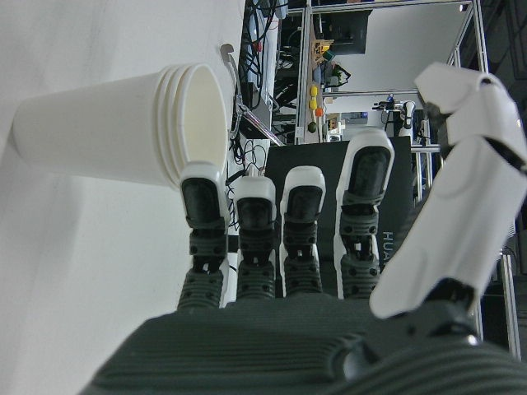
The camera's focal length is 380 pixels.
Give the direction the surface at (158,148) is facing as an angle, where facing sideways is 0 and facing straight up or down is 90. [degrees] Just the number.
1
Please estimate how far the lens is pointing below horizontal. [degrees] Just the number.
12
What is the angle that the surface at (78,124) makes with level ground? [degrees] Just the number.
82
